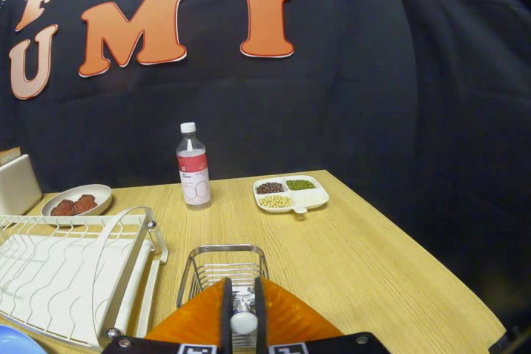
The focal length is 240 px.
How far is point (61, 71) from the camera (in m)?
0.54
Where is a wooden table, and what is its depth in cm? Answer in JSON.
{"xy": [389, 274], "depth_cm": 25.5}
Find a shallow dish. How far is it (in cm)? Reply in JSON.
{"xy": [78, 200], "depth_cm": 51.5}
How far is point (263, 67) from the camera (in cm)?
60.6
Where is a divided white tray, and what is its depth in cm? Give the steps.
Location: (291, 194)
Edges: (254, 194), (328, 194)
Size in pixels = 328 - 254 = 74 px
Real size ≈ 15.6 cm
Depth = focal length * real size / size in pixels = 240 * 15.6 / 74 = 50.6 cm
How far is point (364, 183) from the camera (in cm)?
74.5
